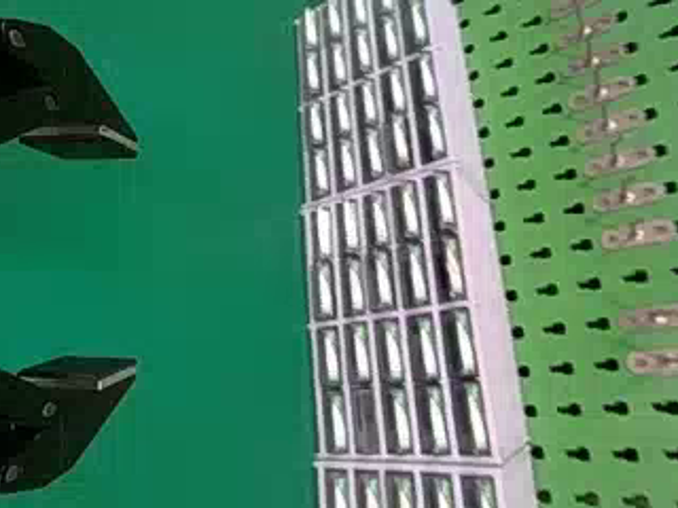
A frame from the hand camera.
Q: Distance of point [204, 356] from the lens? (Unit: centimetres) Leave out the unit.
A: 45.4
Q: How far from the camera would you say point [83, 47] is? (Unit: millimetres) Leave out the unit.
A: 410
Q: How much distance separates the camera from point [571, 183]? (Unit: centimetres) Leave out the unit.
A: 60.4
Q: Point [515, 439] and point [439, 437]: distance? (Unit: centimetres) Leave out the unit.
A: 10.2
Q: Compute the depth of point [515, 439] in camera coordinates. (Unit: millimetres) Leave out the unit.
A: 520
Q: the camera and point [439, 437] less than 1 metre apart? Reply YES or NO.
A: YES
